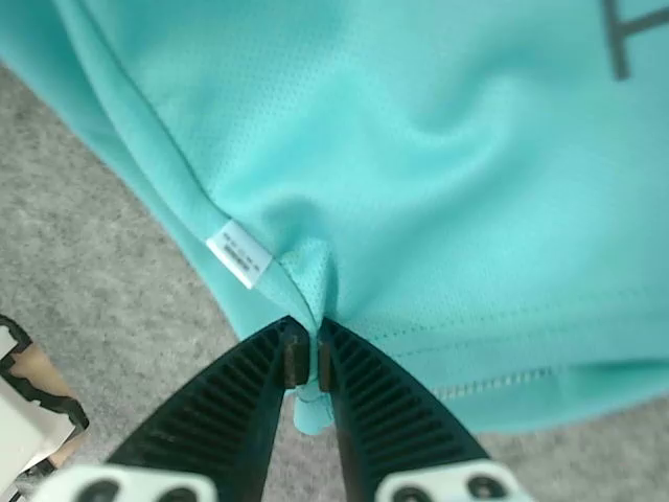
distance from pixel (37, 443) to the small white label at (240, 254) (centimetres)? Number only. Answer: 13.6
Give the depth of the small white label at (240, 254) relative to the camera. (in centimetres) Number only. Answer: 14.1
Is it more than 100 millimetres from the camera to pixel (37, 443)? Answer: Yep
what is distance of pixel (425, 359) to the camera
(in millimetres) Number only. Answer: 156
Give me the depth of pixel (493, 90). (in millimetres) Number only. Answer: 115
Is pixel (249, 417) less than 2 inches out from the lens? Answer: Nope
